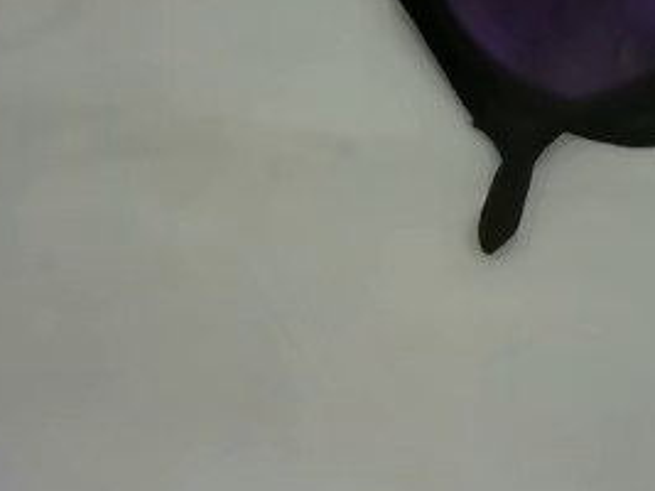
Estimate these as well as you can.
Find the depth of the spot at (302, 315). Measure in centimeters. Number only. 52
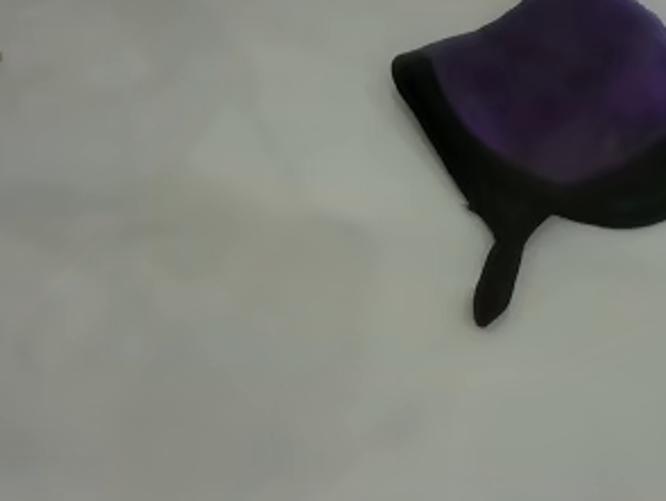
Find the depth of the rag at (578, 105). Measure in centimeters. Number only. 57
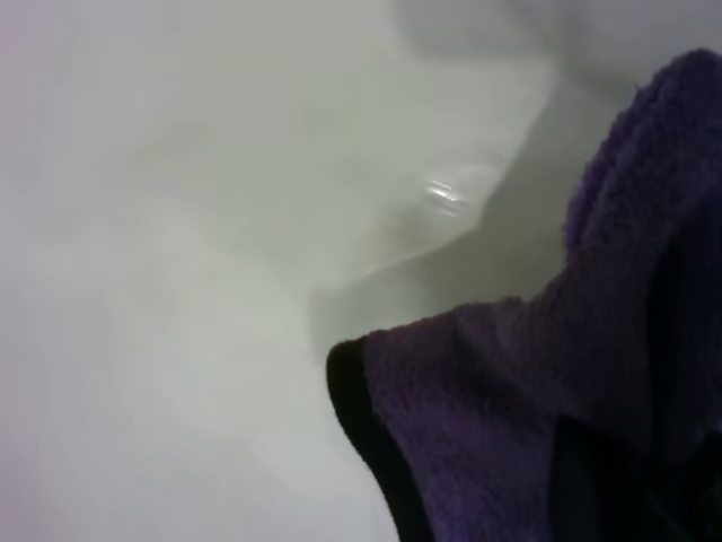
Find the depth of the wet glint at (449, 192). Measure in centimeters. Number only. 17
